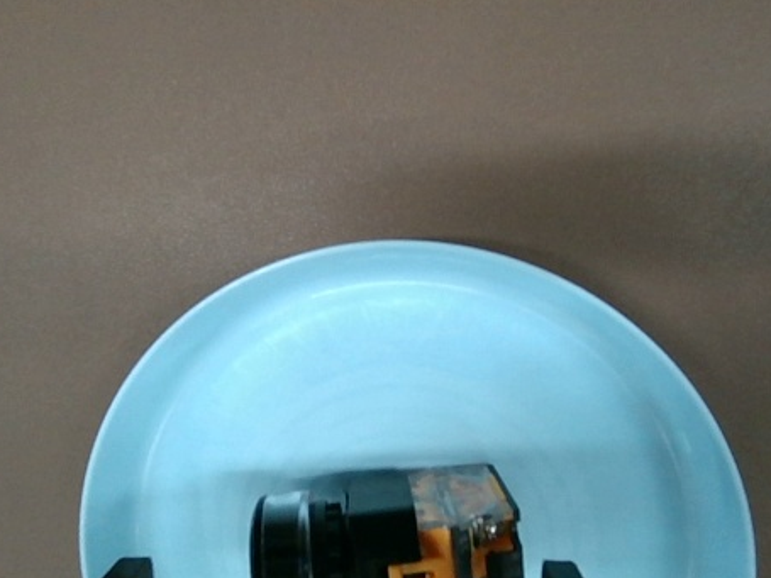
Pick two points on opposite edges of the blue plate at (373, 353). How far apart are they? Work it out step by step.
Real size ≈ 17.8 cm
Edge pixels: (83, 494), (743, 494)
Size in pixels = 743 - 83 = 660 px
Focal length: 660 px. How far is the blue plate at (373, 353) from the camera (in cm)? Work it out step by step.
Distance from the camera = focal length * real size / size in pixels = 660 * 17.8 / 660 = 17.8 cm
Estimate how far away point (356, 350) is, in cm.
17.9
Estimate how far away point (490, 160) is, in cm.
17.5
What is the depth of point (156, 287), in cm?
19.2
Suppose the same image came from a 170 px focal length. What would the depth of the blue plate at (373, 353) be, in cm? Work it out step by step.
Distance from the camera = focal length * real size / size in pixels = 170 * 17.8 / 660 = 4.6 cm
